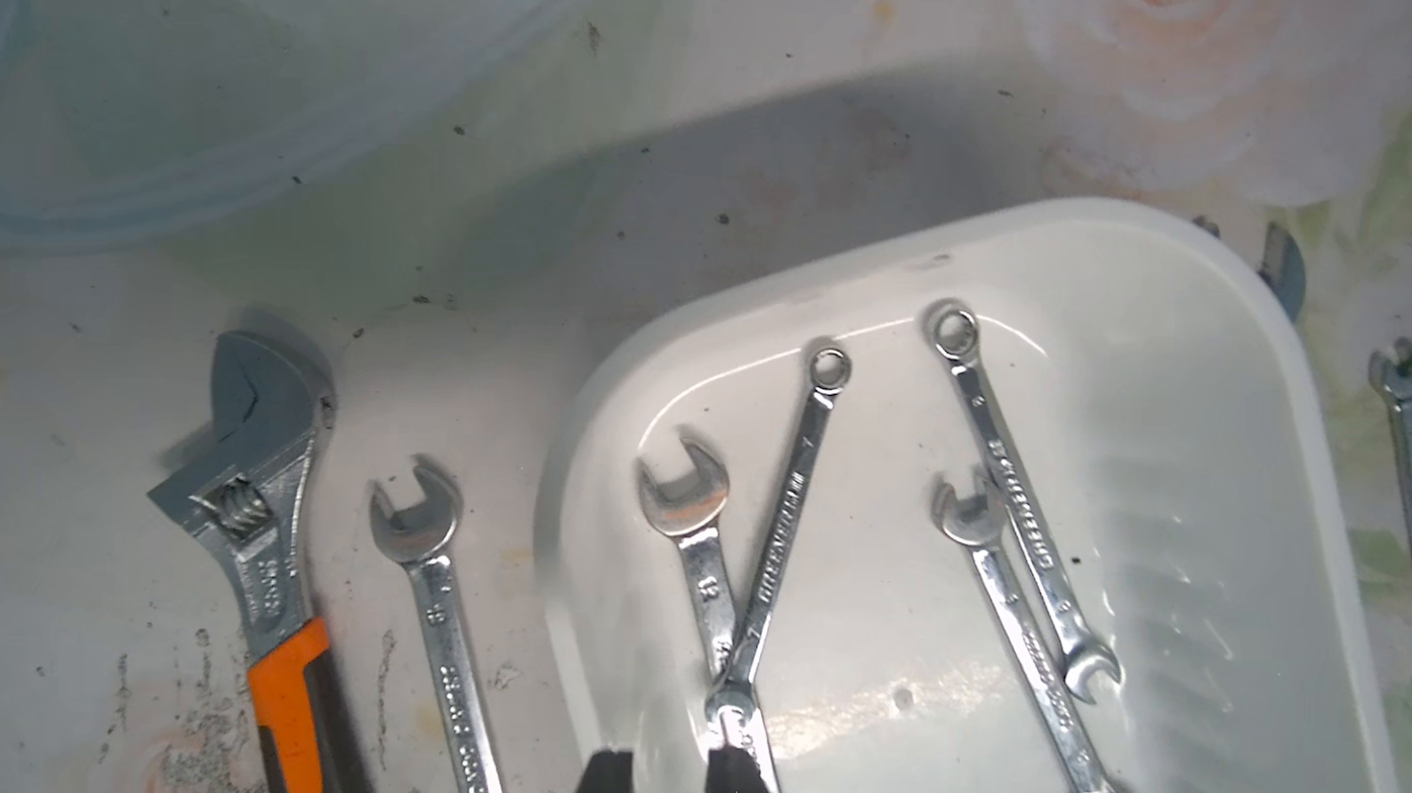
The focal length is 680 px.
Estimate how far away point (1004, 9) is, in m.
0.197
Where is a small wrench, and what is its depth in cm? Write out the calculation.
Position in the image: (948, 322)
Edge pixels: (938, 303), (1092, 674)
Size in pixels = sqrt((1092 - 938)^2 + (674 - 303)^2) = 402 px
Actual size: about 11.6 cm
Distance = focal length * actual size / size in pixels = 680 * 11.6 / 402 = 19.6 cm
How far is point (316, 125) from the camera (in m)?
0.200
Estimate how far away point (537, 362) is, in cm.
20.3
